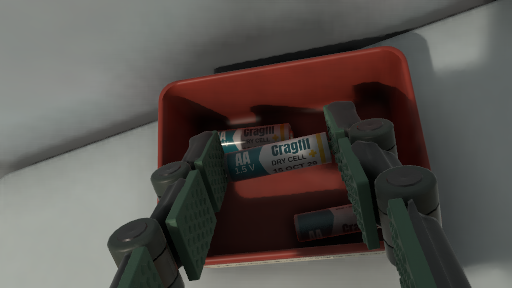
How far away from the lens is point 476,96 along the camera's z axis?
0.736 ft

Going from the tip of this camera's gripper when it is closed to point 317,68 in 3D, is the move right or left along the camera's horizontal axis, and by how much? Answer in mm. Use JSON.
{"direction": "right", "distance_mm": 22}

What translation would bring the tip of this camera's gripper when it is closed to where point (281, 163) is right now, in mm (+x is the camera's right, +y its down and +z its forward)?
(4, 2, 12)

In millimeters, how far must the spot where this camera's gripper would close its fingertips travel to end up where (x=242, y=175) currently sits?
22

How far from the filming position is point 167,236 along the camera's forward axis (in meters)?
0.13

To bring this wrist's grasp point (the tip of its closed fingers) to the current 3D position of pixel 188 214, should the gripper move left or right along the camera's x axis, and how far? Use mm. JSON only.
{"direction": "left", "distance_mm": 30}

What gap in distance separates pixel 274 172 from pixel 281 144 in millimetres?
13

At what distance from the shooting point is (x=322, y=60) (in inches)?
7.49

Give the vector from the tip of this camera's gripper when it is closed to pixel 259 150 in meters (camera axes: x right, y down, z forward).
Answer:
(-0.006, -0.004, 0.015)

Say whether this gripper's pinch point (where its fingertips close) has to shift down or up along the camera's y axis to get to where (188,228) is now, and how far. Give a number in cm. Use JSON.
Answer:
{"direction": "down", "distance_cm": 2.0}

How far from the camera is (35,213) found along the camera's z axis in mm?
260

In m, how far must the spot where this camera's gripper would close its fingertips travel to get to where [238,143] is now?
0.06

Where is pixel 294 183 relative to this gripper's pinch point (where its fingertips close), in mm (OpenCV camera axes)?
(14, 15, 57)

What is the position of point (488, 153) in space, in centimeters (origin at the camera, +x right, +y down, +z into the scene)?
(12.3, 0.5, 21.4)

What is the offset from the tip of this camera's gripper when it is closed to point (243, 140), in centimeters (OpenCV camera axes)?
(-1.5, -0.9, 5.6)

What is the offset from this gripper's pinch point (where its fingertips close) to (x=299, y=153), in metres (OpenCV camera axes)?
(0.012, -0.003, 0.010)

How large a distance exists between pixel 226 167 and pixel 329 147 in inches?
1.86

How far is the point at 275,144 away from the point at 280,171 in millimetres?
13

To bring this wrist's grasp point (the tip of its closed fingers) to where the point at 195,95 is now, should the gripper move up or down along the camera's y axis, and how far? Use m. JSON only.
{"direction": "up", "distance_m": 0.033}

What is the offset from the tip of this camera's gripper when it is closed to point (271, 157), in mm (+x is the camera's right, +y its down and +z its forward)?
(-1, -1, 12)
